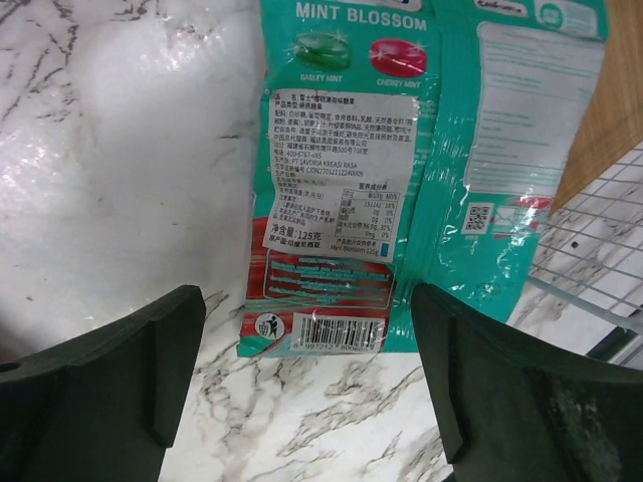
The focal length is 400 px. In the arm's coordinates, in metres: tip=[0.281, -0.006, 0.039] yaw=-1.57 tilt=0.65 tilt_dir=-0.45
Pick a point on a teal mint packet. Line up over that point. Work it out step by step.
Teal mint packet: at (333, 201)
Where the gripper would land: (307, 294)
Offset right in the image ≈ 0.008 m
Offset up in the image ≈ 0.036 m
Image right, in the arm's axes = (cos(yaw), sin(yaw)) = (cos(-1.57), sin(-1.57)) = (0.001, -1.000)
Image up, in the arm's axes = (-sin(yaw), cos(yaw)) = (1.000, 0.001)
Move = offset right * image right + offset up * image up = 0.008 * (0.001, -1.000) + 0.036 * (1.000, 0.001) = (0.036, -0.008) m
Goal = tip + move = (0.281, -0.006) + (0.036, -0.008) = (0.317, -0.014) m
Length of the move = sqrt(0.036^2 + (-0.008)^2) = 0.037 m
Already lined up (within 0.02 m)? 0.037 >= 0.02, so no
